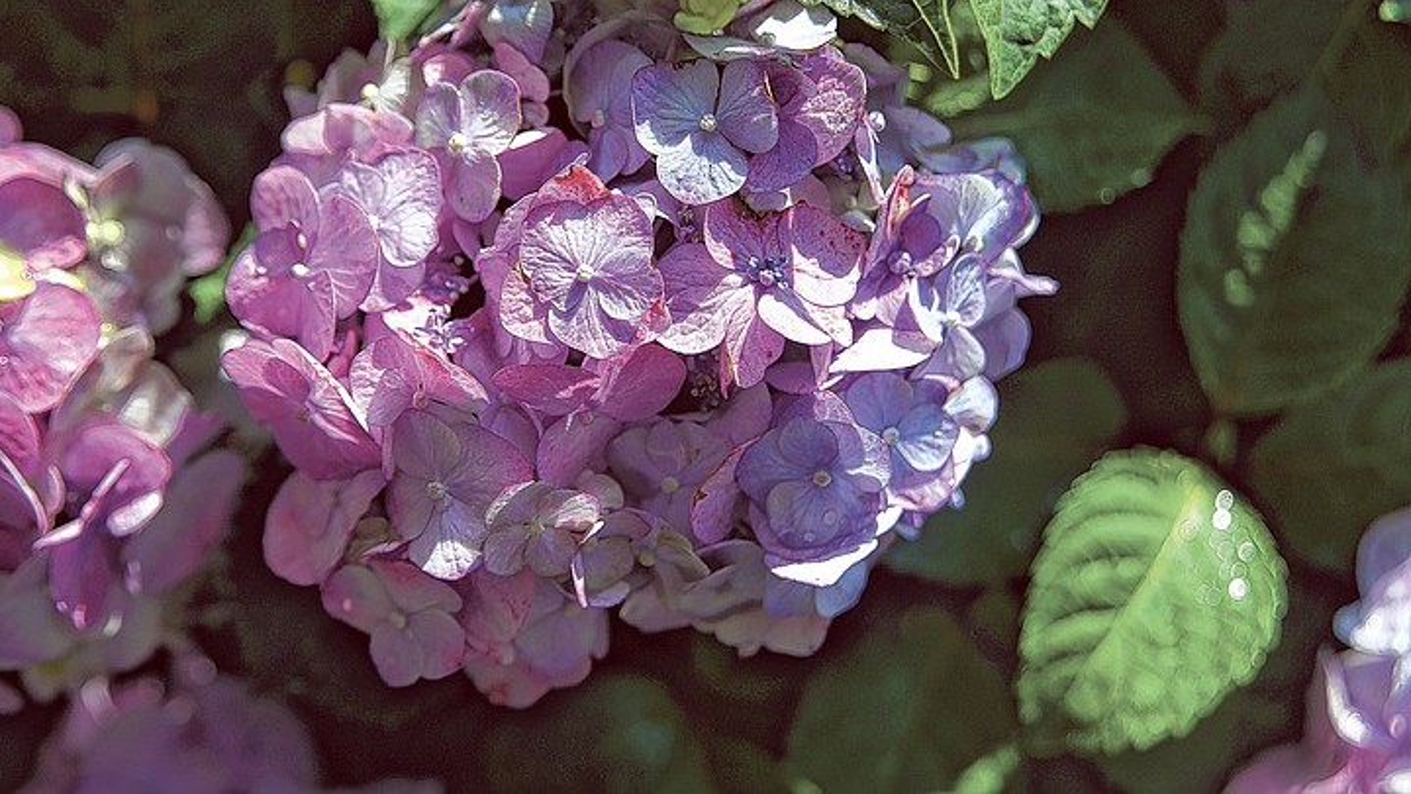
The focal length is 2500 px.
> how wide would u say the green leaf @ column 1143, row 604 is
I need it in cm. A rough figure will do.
approximately 5 cm
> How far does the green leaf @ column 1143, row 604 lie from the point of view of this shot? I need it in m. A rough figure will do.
approximately 0.52 m
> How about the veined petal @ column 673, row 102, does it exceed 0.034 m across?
nope
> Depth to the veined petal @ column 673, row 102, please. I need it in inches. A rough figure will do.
approximately 17 in
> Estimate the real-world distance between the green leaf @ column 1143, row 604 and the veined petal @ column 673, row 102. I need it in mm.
approximately 174 mm
